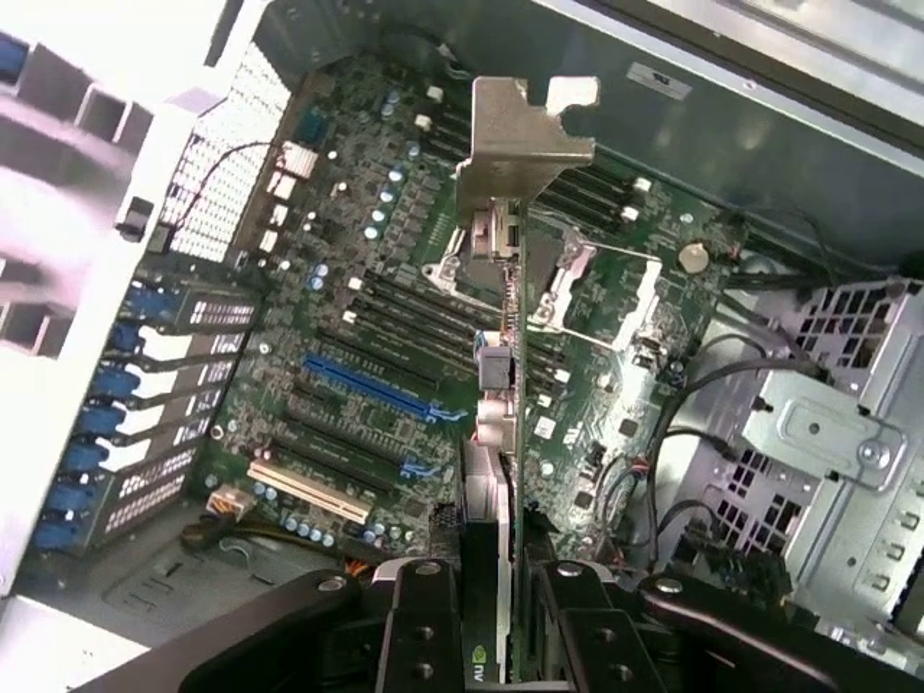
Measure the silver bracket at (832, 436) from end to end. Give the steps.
Actual size ≈ 8.5 cm
Edges: (756, 401), (895, 466)
Size in pixels = √((895 − 756)² + (466 − 401)²) = 153 px
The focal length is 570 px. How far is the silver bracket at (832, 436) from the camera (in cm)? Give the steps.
Distance from the camera = focal length × actual size / size in pixels = 570 × 8.5 / 153 = 31.7 cm
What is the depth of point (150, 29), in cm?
39.9
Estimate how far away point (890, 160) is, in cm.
23.8
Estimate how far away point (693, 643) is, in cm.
9.3
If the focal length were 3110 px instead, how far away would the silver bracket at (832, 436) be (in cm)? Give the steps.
Distance from the camera = focal length × actual size / size in pixels = 3110 × 8.5 / 153 = 172.8 cm
